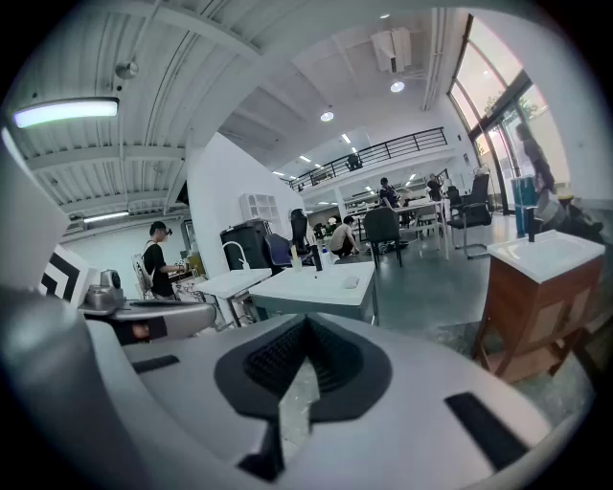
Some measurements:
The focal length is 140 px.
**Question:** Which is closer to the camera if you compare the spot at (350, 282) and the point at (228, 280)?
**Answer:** spot at (350, 282)

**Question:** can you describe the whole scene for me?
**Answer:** it's a bright, open indoor workspace with white walls, a high ceiling and a railed upper level. several people are around the room, some near tables and chairs, and there are tall windows on the right. a couple of sink units stand in the foreground, just beyond the gripper.

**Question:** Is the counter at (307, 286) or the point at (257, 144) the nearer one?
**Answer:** counter at (307, 286)

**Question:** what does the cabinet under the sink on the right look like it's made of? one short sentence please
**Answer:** it looks like it's made of brown wood.

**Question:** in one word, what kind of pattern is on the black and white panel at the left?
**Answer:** chevron

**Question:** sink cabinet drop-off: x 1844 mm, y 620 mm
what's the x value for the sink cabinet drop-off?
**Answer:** the x value is 1844 mm.

